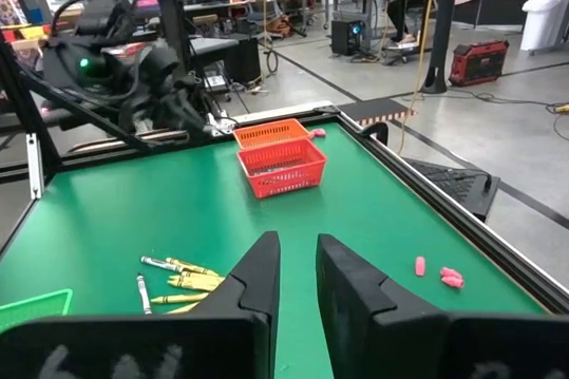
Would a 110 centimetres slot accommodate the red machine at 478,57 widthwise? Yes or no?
Yes

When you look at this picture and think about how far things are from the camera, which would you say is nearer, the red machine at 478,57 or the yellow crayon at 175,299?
The yellow crayon is closer to the camera.

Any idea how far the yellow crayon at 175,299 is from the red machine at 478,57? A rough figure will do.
It's about 385 centimetres.

